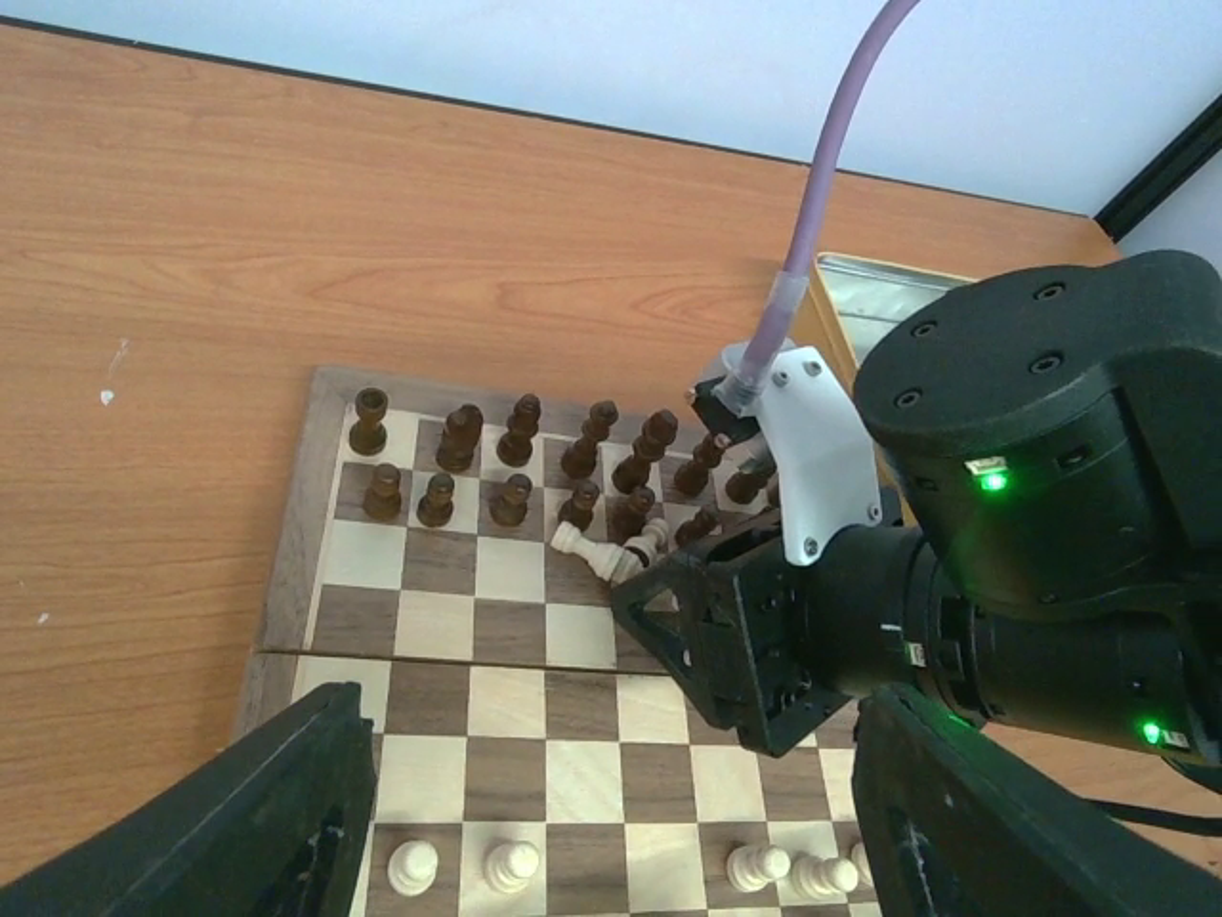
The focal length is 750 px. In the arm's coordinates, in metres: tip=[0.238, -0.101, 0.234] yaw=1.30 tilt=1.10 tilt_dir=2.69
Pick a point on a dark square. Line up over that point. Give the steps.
Dark square: pixel (587, 854)
Where the gripper would land: (426, 904)
Gap right in the picture ≈ 0.056 m
Gap up in the picture ≈ 0.018 m
Picture right, in the arm's axes = (cos(yaw), sin(yaw)) = (cos(1.30), sin(1.30)) = (0.267, 0.964)
Picture up, in the arm's axes = (-sin(yaw), cos(yaw)) = (-0.964, 0.267)
Move = gap right * picture right + gap up * picture up = 0.056 * (0.267, 0.964) + 0.018 * (-0.964, 0.267) = (-0.002, 0.059) m
Goal = tip + move = (0.238, -0.101) + (-0.002, 0.059) = (0.236, -0.042) m
Length of the move = sqrt((-0.002)^2 + 0.059^2) = 0.059 m
Lined up to begin with (within 0.02 m)? 0.059 >= 0.02, so no
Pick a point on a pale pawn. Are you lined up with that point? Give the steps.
Pale pawn: pixel (753, 868)
Where the gripper would land: (426, 904)
Gap right in the picture ≈ 0.119 m
Gap up in the picture ≈ 0.014 m
Picture right, in the arm's axes = (cos(yaw), sin(yaw)) = (cos(1.30), sin(1.30)) = (0.267, 0.964)
Picture up, in the arm's axes = (-sin(yaw), cos(yaw)) = (-0.964, 0.267)
Move = gap right * picture right + gap up * picture up = 0.119 * (0.267, 0.964) + 0.014 * (-0.964, 0.267) = (0.018, 0.118) m
Goal = tip + move = (0.238, -0.101) + (0.018, 0.118) = (0.256, 0.017) m
Length of the move = sqrt(0.018^2 + 0.118^2) = 0.119 m
Lined up (within 0.02 m)? 0.119 >= 0.02, so no
